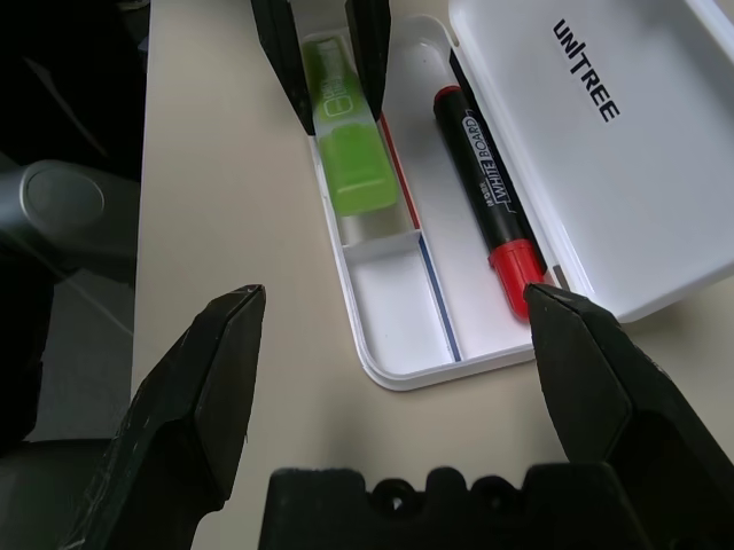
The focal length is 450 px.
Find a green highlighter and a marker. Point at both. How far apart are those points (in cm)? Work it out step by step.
Green highlighter: at (360, 174), depth ~ 18.1 cm
Marker: at (513, 257), depth ~ 18.8 cm
Offset in the image plane ~ 7.1 cm
Depth offset = 18.8 - 18.1 = 0.7 cm
Straight-line distance = sqrt(offset in the image plane**2 + depth offset**2) = sqrt(7.1**2 + 0.7**2) = 7.1 cm
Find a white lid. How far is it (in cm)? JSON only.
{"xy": [631, 194], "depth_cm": 15.3}
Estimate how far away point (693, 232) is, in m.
0.132
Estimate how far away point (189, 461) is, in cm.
7.9
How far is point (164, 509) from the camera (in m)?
0.073
